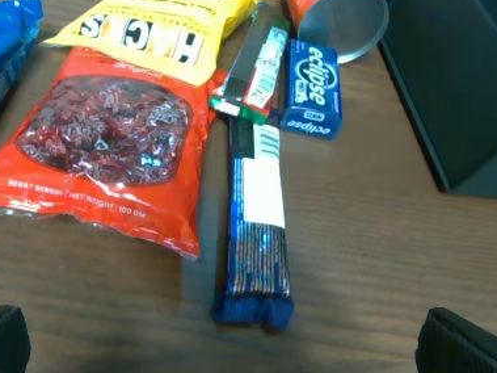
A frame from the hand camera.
The planar move that aligns the end effector with the yellow packet at pixel column 159, row 25 is 4 centimetres left and 4 centimetres up.
The approach depth from the fingertips to the blue Eclipse gum pack at pixel column 311, row 117 is about 20 centimetres.
The estimated depth of the yellow packet at pixel column 159, row 25 from the camera is 28 centimetres.
The arm's lateral step to align the jaws with the blue Eclipse gum pack at pixel column 311, row 117 is 6 centimetres right.
